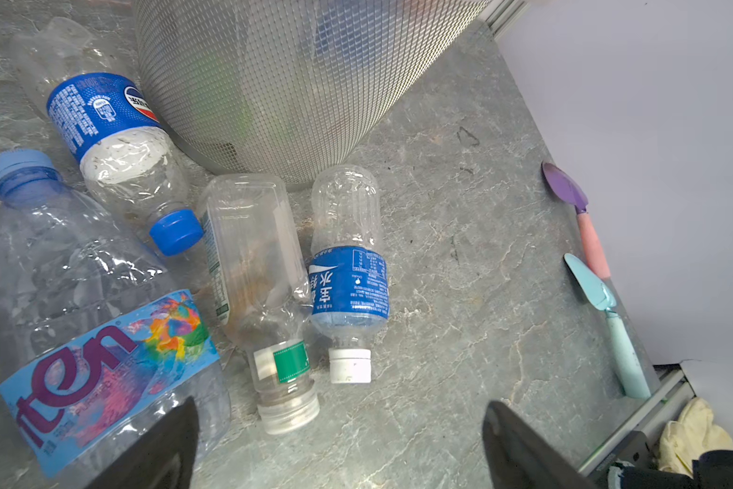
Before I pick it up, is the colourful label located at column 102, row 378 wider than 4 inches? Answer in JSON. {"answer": false}
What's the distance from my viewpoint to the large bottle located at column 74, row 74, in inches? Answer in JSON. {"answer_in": 7.9}
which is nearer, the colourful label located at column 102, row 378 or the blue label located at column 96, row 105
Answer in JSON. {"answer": "colourful label"}
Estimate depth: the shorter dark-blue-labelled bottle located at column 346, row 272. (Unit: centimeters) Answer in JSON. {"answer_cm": 23.1}
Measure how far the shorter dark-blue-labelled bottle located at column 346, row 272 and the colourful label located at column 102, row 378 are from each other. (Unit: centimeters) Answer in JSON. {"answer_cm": 15.2}
